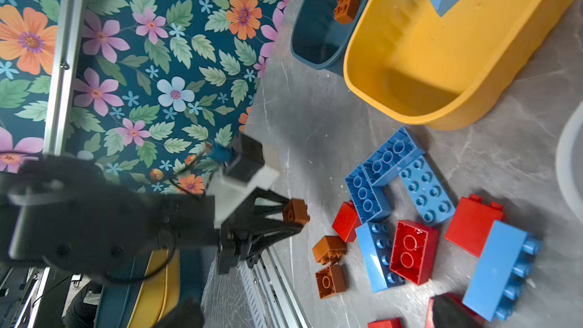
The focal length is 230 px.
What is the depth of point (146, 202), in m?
0.210
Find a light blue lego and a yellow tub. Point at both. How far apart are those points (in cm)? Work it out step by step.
Light blue lego: pixel (505, 265), depth: about 16.2 cm
Yellow tub: pixel (430, 68), depth: about 25.8 cm
Gap across the image: about 16.8 cm
Depth gap = 25.8 - 16.2 = 9.6 cm
Total distance = sqrt(gap across the image^2 + depth gap^2) = sqrt(16.8^2 + 9.6^2) = 19.3 cm
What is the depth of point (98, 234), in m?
0.170
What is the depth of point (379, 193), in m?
0.270
